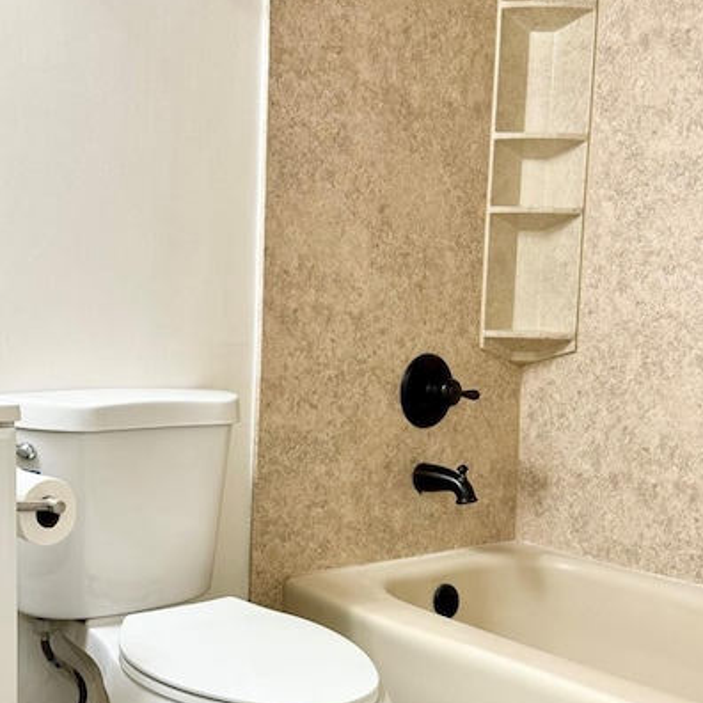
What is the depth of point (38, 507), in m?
1.463
